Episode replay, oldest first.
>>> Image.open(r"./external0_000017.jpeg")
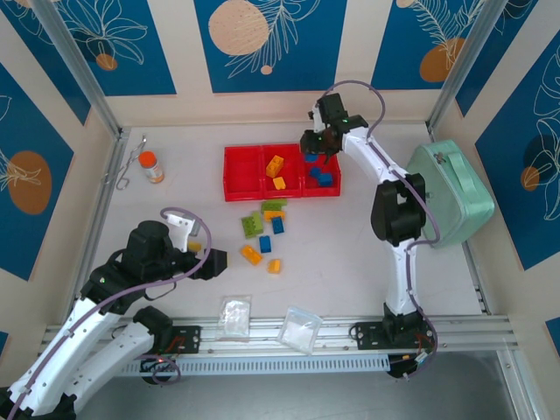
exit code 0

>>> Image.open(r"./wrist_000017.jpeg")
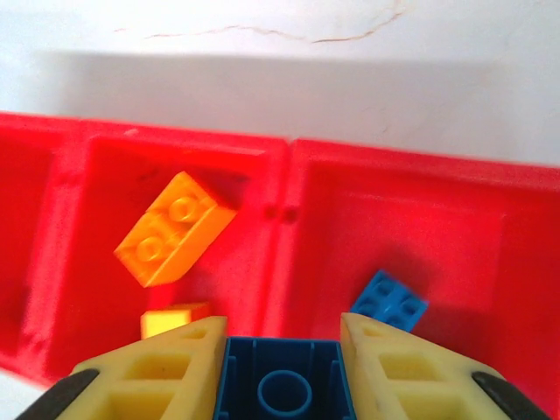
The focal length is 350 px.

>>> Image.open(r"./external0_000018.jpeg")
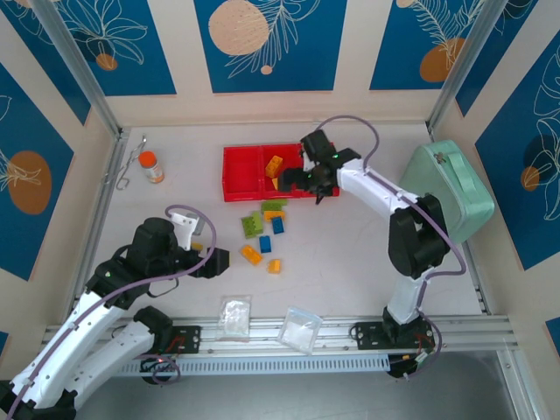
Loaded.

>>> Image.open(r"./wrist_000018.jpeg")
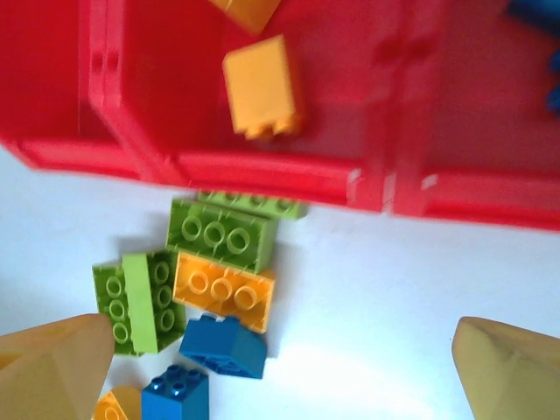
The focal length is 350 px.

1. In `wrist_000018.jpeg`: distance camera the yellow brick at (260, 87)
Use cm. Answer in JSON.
{"estimate_cm": 17.1}
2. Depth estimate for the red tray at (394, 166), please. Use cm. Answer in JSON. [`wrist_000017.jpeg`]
{"estimate_cm": 14.1}
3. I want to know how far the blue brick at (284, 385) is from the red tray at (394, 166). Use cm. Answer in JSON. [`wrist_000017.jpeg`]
{"estimate_cm": 9.6}
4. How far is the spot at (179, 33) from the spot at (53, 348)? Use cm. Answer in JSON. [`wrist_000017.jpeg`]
{"estimate_cm": 23.4}
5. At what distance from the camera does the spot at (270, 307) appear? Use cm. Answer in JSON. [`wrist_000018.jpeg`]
{"estimate_cm": 21.8}
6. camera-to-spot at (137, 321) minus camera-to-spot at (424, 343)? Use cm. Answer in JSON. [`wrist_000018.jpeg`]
{"estimate_cm": 3.0}
